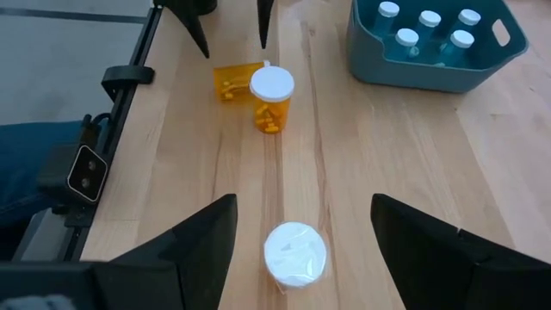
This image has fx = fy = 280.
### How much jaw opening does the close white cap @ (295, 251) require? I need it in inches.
1.8

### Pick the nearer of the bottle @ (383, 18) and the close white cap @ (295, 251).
close white cap

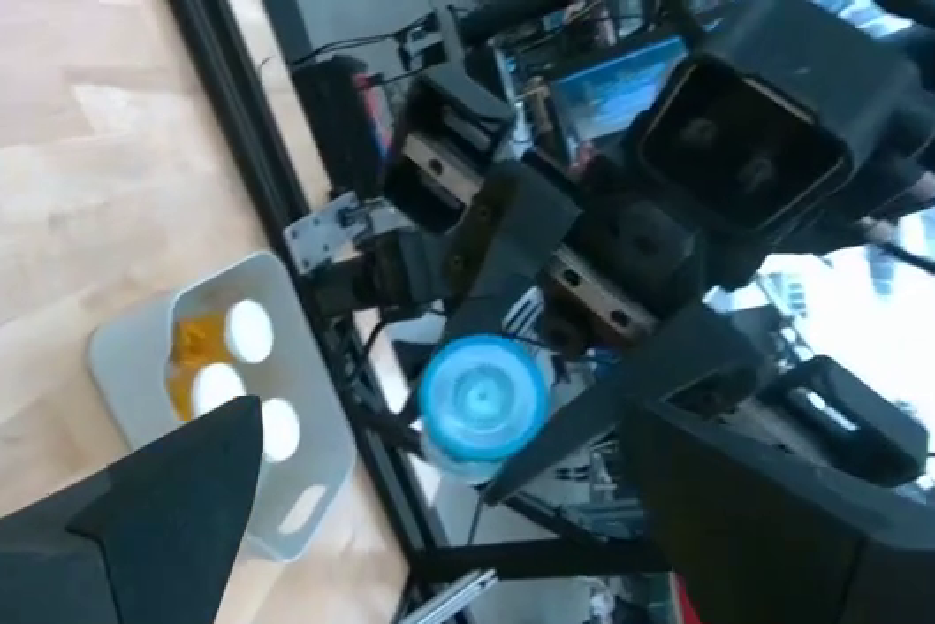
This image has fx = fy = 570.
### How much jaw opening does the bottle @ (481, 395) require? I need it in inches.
1.4

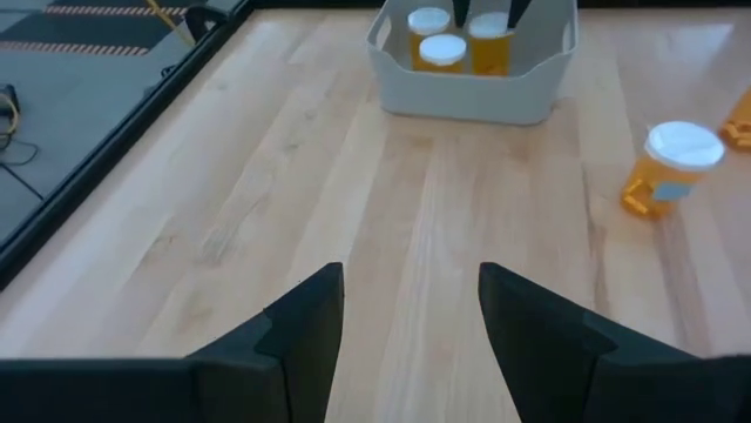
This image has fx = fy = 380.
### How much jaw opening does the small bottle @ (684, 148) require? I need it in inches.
1.8

